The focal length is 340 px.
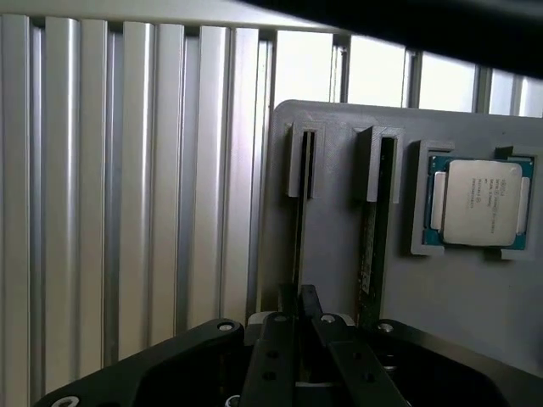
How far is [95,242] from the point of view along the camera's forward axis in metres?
0.182

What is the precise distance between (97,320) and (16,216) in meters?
0.072

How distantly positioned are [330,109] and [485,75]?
0.092m

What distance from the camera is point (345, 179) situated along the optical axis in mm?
174

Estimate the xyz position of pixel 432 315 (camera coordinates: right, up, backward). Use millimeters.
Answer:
(88, -59, -180)

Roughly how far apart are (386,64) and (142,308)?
0.621 ft

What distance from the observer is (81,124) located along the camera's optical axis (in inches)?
7.03

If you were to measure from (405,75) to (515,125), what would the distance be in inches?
2.47

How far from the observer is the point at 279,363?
85 millimetres

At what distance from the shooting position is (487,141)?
17.4 cm

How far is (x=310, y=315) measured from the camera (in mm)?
123

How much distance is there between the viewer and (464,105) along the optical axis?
18.2cm

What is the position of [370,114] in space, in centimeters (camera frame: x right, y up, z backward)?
(5.2, 4.8, -17.3)

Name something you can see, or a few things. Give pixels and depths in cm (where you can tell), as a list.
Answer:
- processor chip (479,199): 16.2 cm
- grey holder (338,127): 17.2 cm
- ram (299,229)

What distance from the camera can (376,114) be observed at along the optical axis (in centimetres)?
17.3
